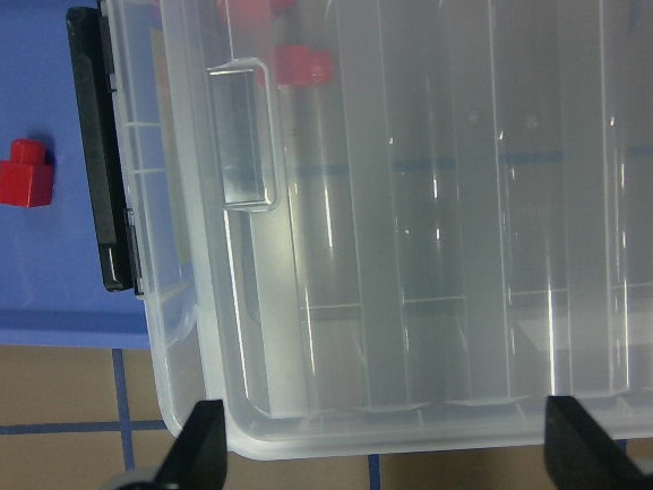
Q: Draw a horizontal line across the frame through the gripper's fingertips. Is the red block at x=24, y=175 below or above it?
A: above
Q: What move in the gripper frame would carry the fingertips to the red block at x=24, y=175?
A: 0.287 m to the left, then 0.062 m up, then 0.297 m forward
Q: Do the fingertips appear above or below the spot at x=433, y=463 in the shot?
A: above
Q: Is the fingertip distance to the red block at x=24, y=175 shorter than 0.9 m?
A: yes
